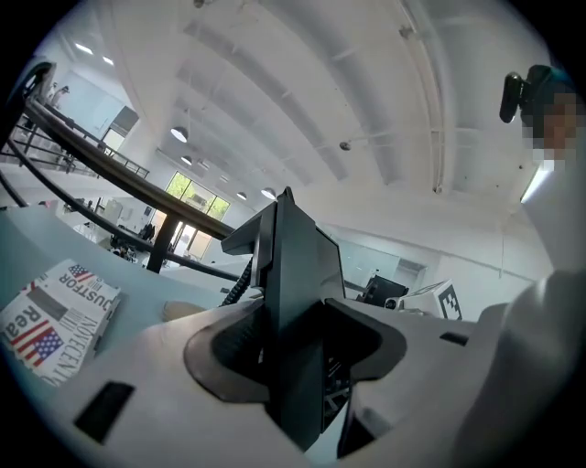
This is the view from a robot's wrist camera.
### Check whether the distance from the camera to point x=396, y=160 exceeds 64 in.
yep

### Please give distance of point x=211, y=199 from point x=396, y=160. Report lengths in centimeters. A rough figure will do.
~697 cm

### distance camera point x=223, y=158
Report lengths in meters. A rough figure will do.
~4.93 m

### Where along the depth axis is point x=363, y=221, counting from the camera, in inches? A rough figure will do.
~131 in

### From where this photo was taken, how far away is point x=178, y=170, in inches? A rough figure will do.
~188 in

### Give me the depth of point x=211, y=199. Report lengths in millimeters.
~5798 mm

